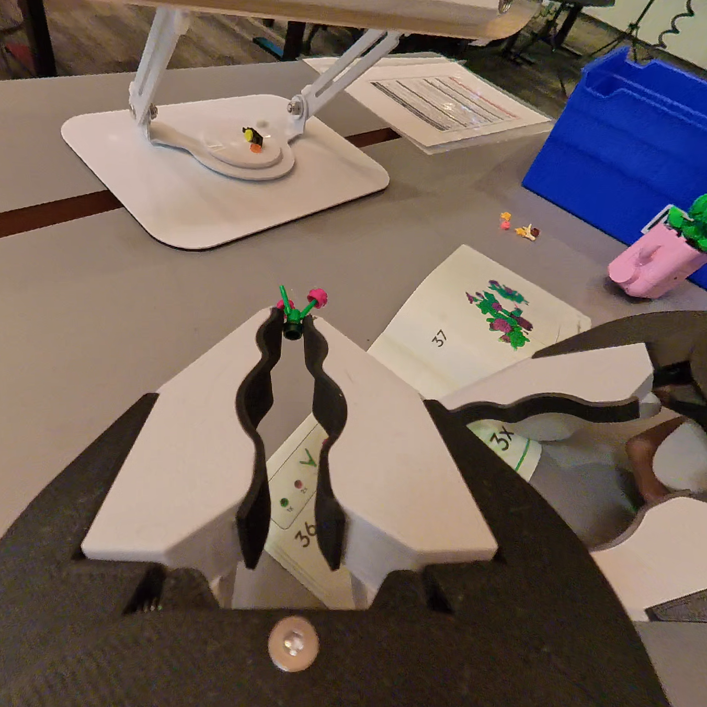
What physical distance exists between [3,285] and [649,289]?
1.417 feet

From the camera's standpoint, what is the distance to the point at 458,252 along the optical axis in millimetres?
327

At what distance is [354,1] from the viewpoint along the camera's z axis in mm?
197

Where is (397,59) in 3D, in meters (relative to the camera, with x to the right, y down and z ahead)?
(0.053, -0.410, 0.605)

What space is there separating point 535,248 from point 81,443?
368 mm

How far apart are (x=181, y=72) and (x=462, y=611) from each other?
1.604 feet

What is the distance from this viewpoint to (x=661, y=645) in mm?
197

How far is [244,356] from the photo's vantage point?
0.106 m

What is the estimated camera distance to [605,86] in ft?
1.732

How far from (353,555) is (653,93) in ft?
2.098

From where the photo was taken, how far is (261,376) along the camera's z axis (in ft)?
0.332

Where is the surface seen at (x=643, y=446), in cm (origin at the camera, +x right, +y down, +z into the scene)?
(12.9, 4.3, 21.2)

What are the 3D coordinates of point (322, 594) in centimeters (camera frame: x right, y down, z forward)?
(-1.4, 9.3, 16.1)

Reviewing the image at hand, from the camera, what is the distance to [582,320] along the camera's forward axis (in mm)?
308

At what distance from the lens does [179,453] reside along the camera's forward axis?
7.6cm

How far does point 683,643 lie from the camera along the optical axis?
0.660ft

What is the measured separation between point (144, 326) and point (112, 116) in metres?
0.210
